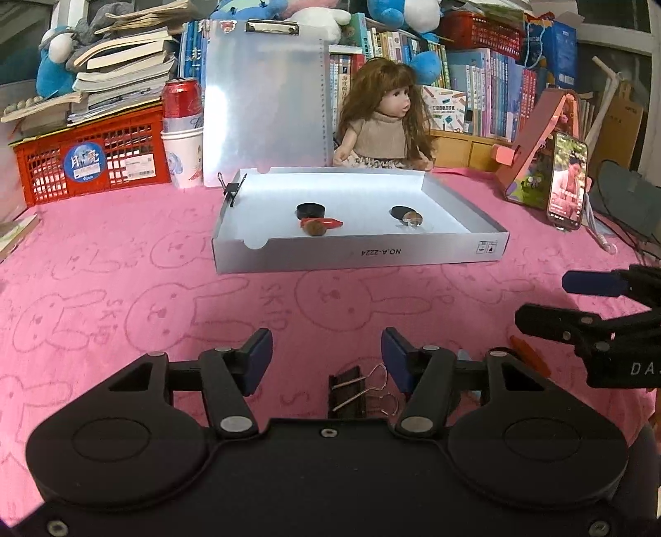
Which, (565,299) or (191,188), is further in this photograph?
(191,188)

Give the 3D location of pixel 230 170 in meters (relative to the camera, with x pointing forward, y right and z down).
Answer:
(0.471, -0.159, -0.146)

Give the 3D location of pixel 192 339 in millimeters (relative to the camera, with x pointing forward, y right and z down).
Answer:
(196, -95, 55)

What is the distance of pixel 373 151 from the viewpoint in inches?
20.70

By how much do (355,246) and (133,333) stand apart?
197mm

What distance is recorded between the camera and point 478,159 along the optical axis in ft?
2.09

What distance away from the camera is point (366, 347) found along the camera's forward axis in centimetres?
20.3

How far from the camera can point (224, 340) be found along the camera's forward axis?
7.82 inches

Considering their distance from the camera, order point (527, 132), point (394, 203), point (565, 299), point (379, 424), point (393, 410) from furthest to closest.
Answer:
1. point (527, 132)
2. point (394, 203)
3. point (565, 299)
4. point (393, 410)
5. point (379, 424)

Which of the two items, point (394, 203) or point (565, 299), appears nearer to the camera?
point (565, 299)

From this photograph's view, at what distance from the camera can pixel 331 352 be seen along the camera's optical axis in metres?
0.20

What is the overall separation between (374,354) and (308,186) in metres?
0.32

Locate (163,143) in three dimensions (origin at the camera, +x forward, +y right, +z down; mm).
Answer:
(460, -291, -205)

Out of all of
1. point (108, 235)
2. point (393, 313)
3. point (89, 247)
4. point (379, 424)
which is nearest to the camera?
point (379, 424)

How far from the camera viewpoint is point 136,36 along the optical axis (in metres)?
0.34

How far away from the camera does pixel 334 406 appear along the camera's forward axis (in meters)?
0.16

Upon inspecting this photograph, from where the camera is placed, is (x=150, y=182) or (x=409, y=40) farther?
(x=409, y=40)

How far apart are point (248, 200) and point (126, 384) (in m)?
0.35

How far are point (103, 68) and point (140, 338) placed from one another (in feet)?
1.64

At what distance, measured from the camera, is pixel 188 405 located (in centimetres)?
15.0

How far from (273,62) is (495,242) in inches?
18.31

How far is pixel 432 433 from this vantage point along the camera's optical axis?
56 millimetres

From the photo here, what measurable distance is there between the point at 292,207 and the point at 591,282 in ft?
1.10
